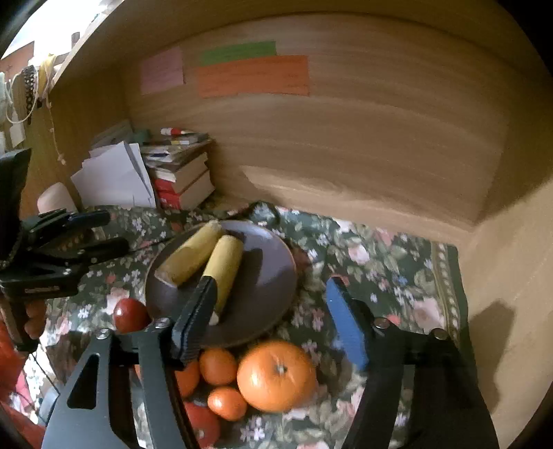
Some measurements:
Input: Seen from the camera, which is farther off, the spot at <249, 323> or the dark round plate at <266, 280>?
Output: dark round plate at <266, 280>
Input: Determine whether the red tomato at <131, 314> or the spot at <294, 190> is closer to the camera.
Output: red tomato at <131, 314>
Input: From where this photo was taken, how far away is the floral cloth at <397, 262>, in m?
Output: 0.281
Input: what's the real distance the spot at <294, 190> to the red tomato at <131, 314>
Report lengths in m.
Output: 0.315
